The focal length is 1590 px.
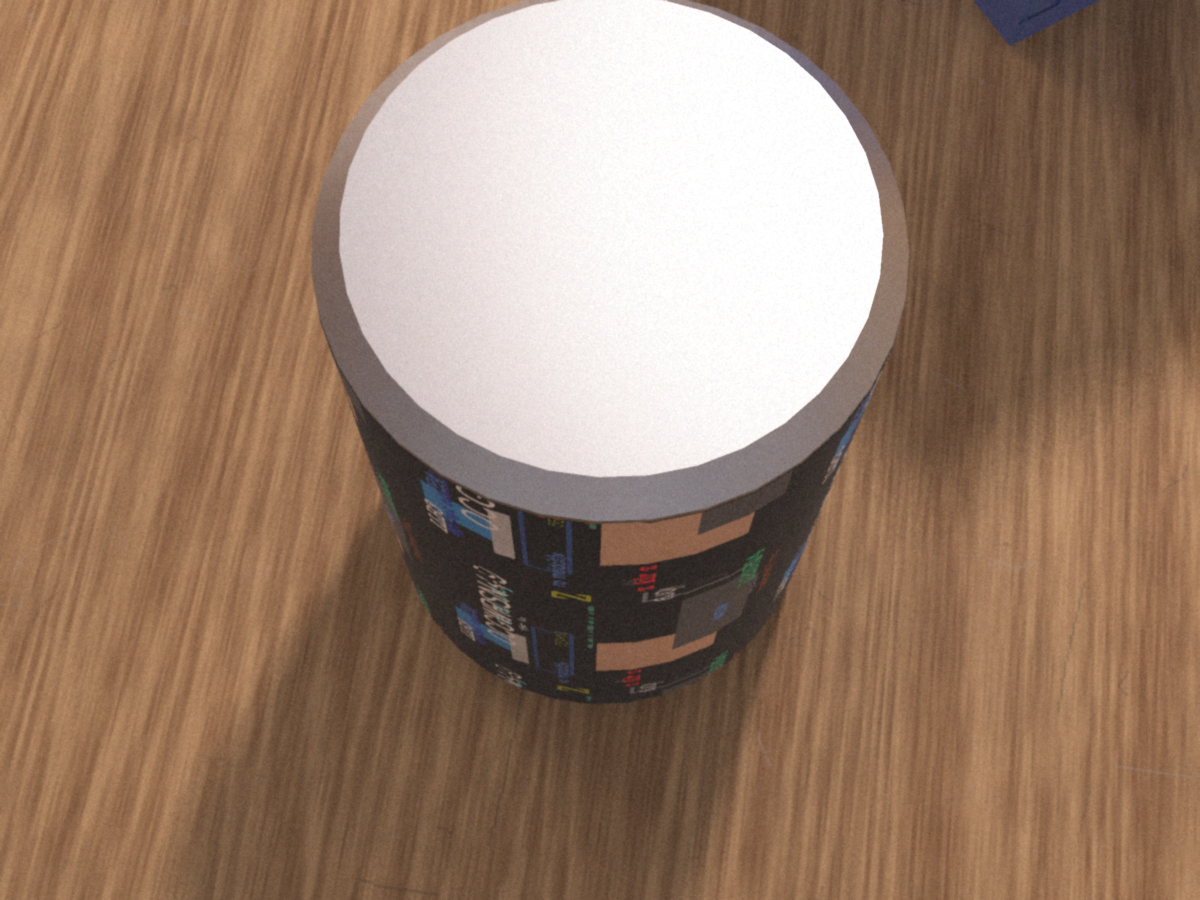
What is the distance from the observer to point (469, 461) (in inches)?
7.26

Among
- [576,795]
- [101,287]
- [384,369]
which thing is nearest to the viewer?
[384,369]

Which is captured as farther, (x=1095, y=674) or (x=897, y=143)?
(x=897, y=143)

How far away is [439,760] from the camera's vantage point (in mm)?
280

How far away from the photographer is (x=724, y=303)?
7.48 inches

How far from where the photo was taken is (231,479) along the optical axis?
0.978ft

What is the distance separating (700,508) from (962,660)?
12.0cm

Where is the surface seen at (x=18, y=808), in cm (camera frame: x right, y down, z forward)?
(-10.1, 6.2, 27.6)

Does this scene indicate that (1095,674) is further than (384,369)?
Yes

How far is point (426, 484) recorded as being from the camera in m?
0.195

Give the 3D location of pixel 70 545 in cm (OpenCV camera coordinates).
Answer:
(-9.7, 1.8, 29.3)

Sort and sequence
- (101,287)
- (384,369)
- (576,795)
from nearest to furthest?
(384,369)
(576,795)
(101,287)

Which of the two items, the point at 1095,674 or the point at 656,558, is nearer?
the point at 656,558

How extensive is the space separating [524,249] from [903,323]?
0.137 meters

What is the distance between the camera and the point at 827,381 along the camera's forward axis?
0.612ft

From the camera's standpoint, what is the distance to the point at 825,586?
0.958ft

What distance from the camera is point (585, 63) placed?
0.202 metres

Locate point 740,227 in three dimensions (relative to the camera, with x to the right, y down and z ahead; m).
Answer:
(0.017, -0.027, 0.194)

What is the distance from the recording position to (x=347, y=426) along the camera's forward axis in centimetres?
30.2

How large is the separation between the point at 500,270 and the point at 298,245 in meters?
0.135

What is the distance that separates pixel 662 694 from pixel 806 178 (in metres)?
0.113

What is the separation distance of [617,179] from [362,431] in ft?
0.155
